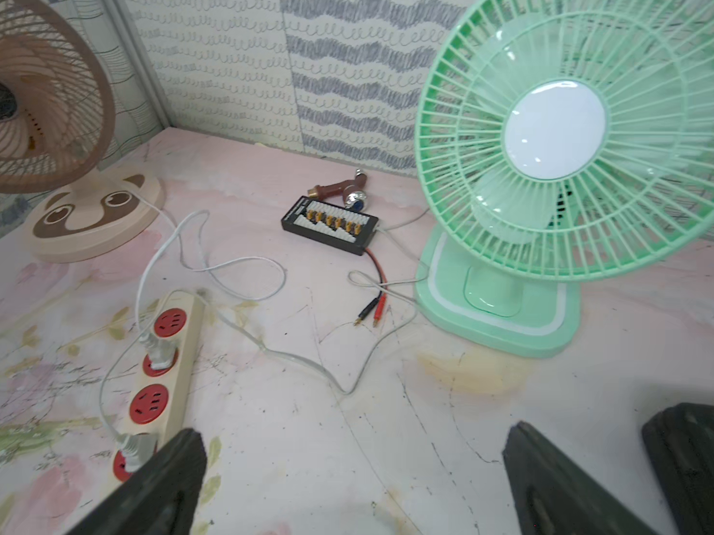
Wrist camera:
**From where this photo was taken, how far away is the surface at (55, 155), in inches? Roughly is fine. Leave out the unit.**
17

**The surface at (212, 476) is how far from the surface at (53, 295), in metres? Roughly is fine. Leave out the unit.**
0.36

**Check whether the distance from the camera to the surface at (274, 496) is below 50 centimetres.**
Yep.

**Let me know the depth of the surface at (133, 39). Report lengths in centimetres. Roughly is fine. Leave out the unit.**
68

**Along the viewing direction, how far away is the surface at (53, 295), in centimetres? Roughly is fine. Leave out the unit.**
46

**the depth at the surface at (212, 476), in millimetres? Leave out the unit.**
313

